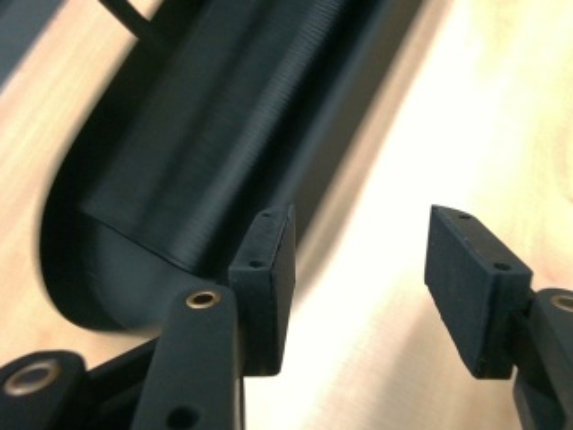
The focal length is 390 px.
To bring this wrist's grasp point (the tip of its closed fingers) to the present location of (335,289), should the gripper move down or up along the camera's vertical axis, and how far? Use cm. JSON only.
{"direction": "down", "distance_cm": 2.3}

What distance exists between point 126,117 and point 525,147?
223 millimetres

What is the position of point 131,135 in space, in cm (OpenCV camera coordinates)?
(-9.6, -5.0, 25.2)

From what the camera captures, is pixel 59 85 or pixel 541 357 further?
pixel 59 85

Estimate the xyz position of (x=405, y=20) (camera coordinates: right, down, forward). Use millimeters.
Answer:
(57, -94, 181)

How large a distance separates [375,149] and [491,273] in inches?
4.57

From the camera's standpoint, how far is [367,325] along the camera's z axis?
0.149 meters

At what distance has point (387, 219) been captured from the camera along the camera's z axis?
0.161 metres

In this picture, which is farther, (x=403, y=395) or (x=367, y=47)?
(x=367, y=47)

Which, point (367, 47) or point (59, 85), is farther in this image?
point (59, 85)

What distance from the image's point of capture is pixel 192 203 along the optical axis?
0.195 meters

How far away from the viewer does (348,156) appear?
180 mm

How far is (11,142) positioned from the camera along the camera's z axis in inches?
13.37

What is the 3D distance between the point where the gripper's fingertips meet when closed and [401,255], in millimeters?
49

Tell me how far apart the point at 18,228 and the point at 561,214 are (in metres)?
0.321

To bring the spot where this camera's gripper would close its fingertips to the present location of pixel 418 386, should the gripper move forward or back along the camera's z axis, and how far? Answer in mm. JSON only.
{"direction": "forward", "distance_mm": 21}

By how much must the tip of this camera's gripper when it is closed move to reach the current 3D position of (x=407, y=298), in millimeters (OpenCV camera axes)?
(26, 24, 34)

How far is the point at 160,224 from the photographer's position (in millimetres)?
200

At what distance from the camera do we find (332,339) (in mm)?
153

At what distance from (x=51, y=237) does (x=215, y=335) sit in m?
0.193

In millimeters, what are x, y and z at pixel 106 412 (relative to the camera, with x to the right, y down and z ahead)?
(-29, 32, 65)

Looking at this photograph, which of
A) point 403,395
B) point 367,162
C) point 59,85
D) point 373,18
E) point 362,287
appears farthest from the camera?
point 59,85

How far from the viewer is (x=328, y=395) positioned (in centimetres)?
14.6

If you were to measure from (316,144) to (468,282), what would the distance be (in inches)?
3.63

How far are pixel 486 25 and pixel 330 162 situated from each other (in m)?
0.100

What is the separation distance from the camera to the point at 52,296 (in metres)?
0.191

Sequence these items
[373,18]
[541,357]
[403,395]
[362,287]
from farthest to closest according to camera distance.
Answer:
[373,18] → [362,287] → [403,395] → [541,357]
